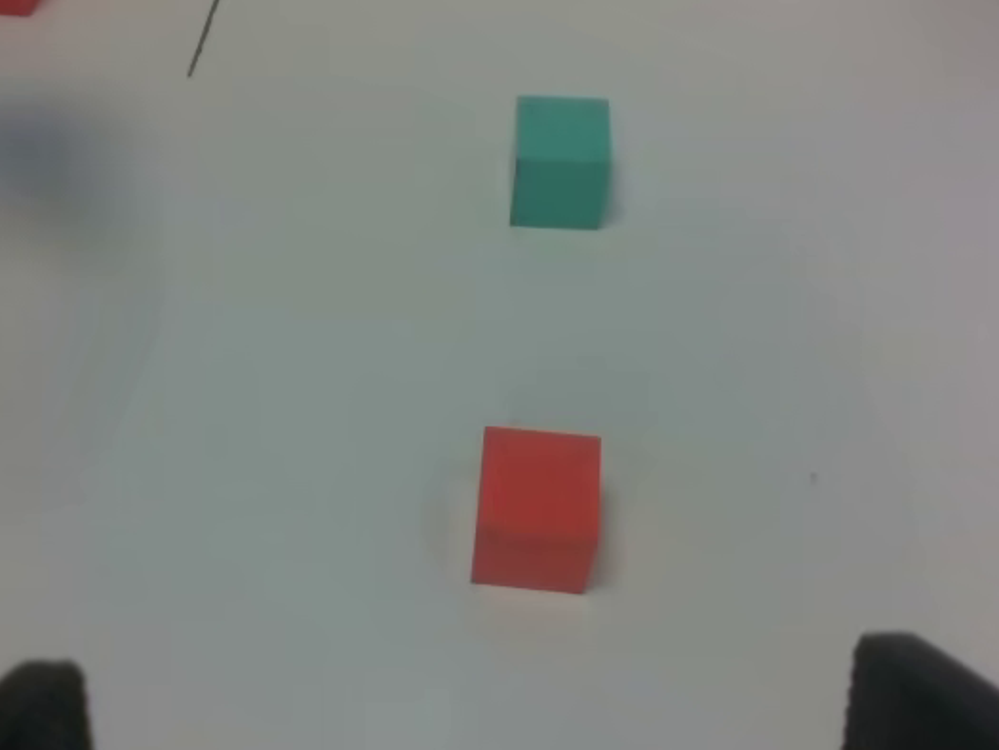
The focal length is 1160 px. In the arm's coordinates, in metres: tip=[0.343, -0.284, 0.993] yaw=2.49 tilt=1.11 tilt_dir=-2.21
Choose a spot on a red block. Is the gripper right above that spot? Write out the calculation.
Red block: pixel (539, 507)
Where the gripper would land: below the picture
Gap right in the picture ≈ 0.041 m
Gap up in the picture ≈ 0.167 m
Picture right, in the arm's axes = (cos(yaw), sin(yaw)) = (cos(2.49), sin(2.49)) = (-0.795, 0.606)
Picture up, in the arm's axes = (-sin(yaw), cos(yaw)) = (-0.606, -0.795)
Move = gap right × picture right + gap up × picture up = 0.041 × (-0.795, 0.606) + 0.167 × (-0.606, -0.795) = (-0.134, -0.108) m
New position = tip + move = (0.343, -0.284) + (-0.134, -0.108) = (0.209, -0.392) m
Length of the move = √((-0.134)² + (-0.108)²) = 0.172 m
Lined up (within 0.02 m)? 0.172 ≥ 0.02, so no
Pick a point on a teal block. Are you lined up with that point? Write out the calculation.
Teal block: pixel (562, 162)
Where the gripper would land: below the picture
Gap right in the picture ≈ 0.066 m
Gap up in the picture ≈ 0.346 m
Picture right, in the arm's axes = (cos(yaw), sin(yaw)) = (cos(2.49), sin(2.49)) = (-0.795, 0.606)
Picture up, in the arm's axes = (-sin(yaw), cos(yaw)) = (-0.606, -0.795)
Move = gap right × picture right + gap up × picture up = 0.066 × (-0.795, 0.606) + 0.346 × (-0.606, -0.795) = (-0.262, -0.235) m
New position = tip + move = (0.343, -0.284) + (-0.262, -0.235) = (0.081, -0.519) m
Length of the move = √((-0.262)² + (-0.235)²) = 0.352 m
Lined up (within 0.02 m)? 0.352 ≥ 0.02, so no
